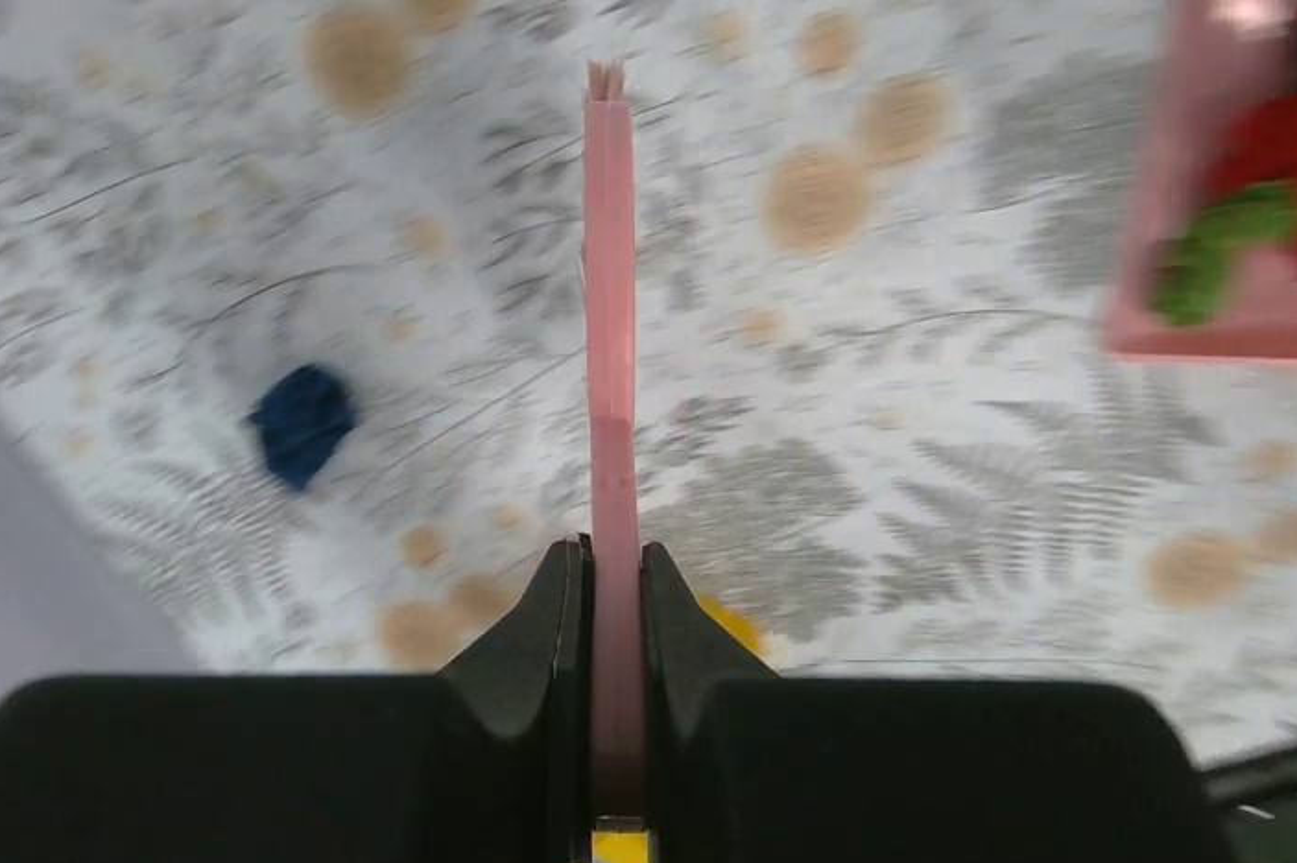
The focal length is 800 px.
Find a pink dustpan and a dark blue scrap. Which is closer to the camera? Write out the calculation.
Pink dustpan: pixel (1285, 323), depth ~ 30.6 cm
Dark blue scrap: pixel (301, 415), depth ~ 35.1 cm
Compare the depths: 30.6 < 35.1
Closer to the camera: pink dustpan
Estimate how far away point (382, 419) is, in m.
0.357
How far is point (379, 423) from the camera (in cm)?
35.9
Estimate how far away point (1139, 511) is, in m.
0.343
